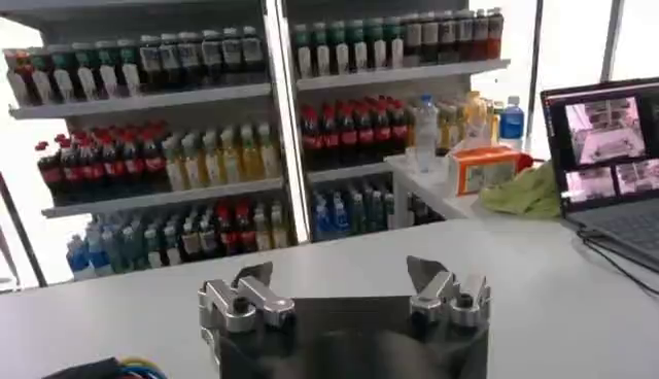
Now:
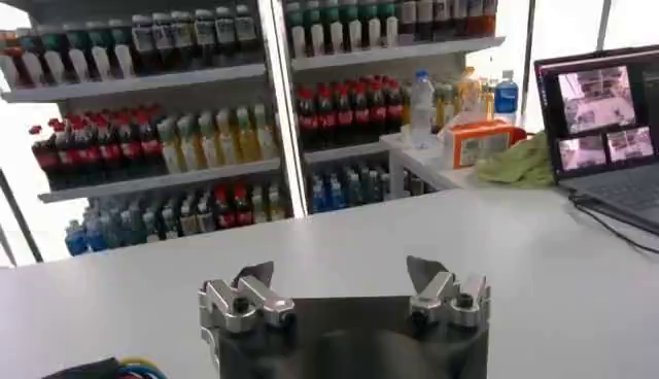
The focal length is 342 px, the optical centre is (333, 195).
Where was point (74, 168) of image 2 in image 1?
[78, 184]
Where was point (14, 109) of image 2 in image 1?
[22, 126]
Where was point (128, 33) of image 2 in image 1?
[136, 52]
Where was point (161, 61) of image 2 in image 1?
[168, 80]
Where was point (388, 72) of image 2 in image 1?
[393, 93]
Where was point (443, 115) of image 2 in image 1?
[448, 137]
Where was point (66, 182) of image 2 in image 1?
[69, 198]
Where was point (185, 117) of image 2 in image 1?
[190, 135]
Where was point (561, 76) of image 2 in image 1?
[568, 107]
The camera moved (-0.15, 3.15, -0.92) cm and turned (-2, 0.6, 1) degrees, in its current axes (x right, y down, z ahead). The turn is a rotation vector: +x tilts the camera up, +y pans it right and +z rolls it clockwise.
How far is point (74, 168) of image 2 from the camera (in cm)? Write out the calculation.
Same point in image 1: (78, 184)
Lens distortion: small
Without the rotation = (78, 184) rotated by (2, -0.6, -1) degrees = (72, 176)
Shift in y = 176 - 168 = 8 px, too small to triangulate
Depth by eye: about 125.3 cm
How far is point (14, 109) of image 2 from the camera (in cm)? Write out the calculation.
Same point in image 1: (22, 126)
Lens distortion: small
Without the rotation = (22, 126) rotated by (2, -0.6, -1) degrees = (12, 118)
Shift in y = 118 - 109 = 9 px, too small to triangulate
Depth by eye: about 170.7 cm
